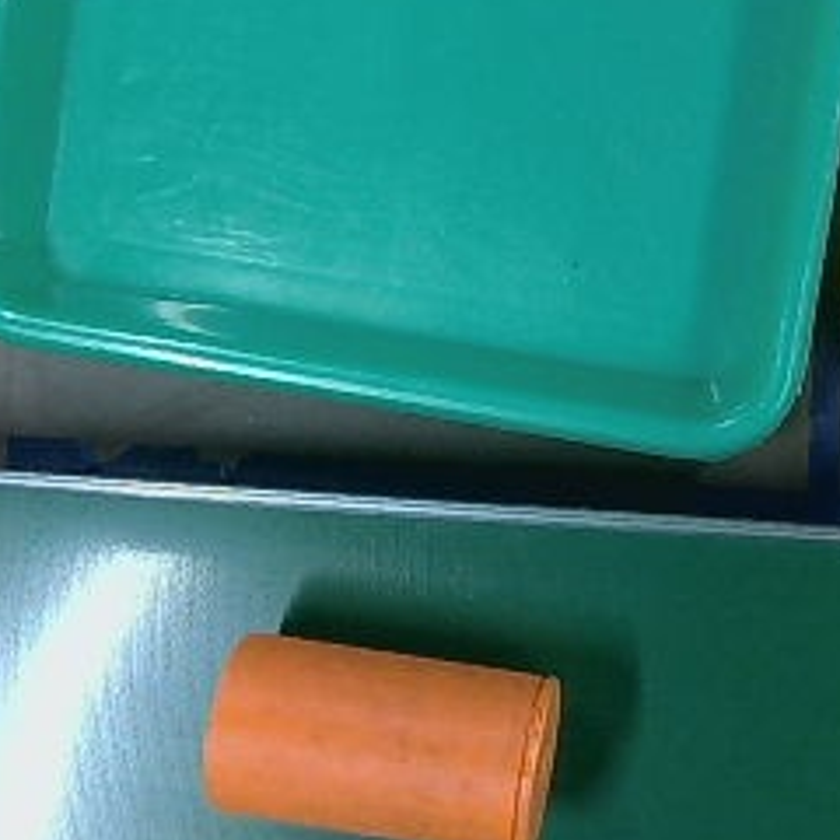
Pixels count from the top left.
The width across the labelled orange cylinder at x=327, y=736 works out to 4.5 centimeters.
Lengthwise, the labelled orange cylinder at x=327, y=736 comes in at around 8.7 centimeters.
